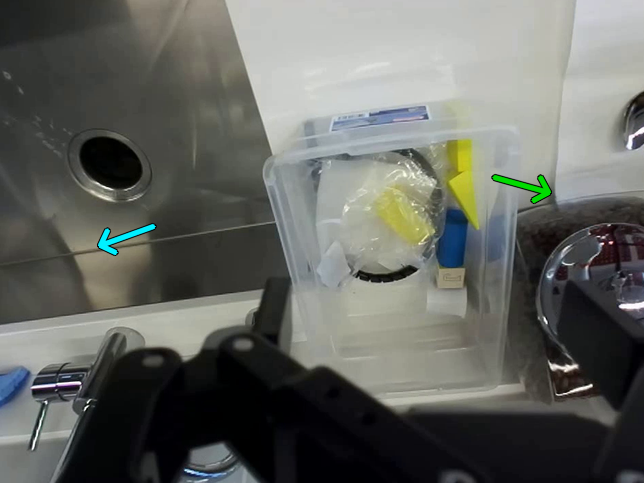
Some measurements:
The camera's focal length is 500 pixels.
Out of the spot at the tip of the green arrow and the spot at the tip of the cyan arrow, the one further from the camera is the spot at the tip of the cyan arrow.
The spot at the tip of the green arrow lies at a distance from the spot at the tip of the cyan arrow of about 68cm.
